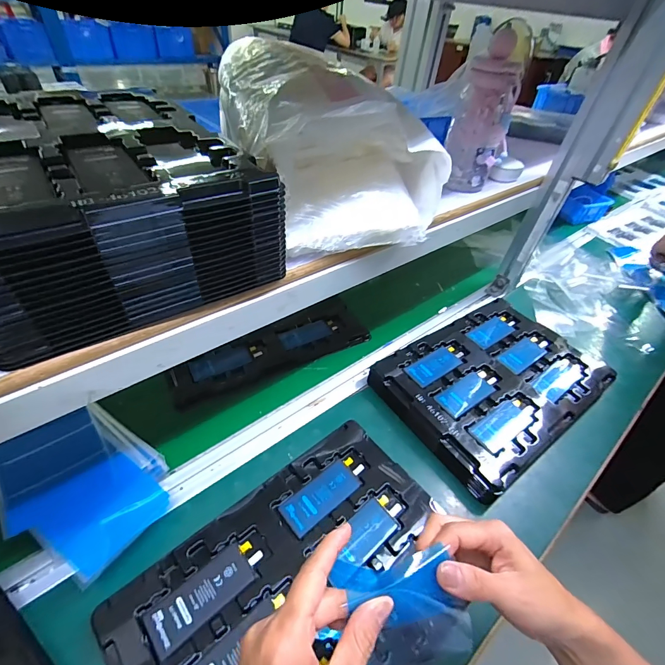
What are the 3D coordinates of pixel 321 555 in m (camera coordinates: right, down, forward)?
(-0.007, 0.144, 0.232)

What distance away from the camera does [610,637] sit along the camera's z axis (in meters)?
0.274

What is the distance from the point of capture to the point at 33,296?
23.7 cm

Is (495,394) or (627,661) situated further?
(495,394)

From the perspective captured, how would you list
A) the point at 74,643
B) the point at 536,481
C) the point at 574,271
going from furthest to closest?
the point at 574,271 > the point at 536,481 > the point at 74,643

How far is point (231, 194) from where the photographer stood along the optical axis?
28.1 centimetres

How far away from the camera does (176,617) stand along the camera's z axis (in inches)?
13.16

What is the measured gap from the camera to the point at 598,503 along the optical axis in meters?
1.139

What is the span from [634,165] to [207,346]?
159.9 cm

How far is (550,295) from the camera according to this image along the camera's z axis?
759 millimetres

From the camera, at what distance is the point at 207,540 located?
1.248 feet

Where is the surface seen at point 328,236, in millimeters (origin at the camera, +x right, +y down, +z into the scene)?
(-4, -101, 376)

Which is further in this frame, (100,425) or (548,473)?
(548,473)

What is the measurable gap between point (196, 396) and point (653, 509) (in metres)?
1.442

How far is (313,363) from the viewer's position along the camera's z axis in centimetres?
58.7

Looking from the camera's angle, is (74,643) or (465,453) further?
(465,453)

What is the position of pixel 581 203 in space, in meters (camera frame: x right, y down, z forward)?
(0.720, -0.371, 1.038)

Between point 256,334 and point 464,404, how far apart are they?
35.0 centimetres

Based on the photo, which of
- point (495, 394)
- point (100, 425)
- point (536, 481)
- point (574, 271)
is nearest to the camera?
point (100, 425)

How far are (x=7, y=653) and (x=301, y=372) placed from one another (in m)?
0.407

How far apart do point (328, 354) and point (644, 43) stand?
1.946 ft

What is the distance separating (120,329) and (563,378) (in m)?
0.593

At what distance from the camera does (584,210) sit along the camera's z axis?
993 millimetres
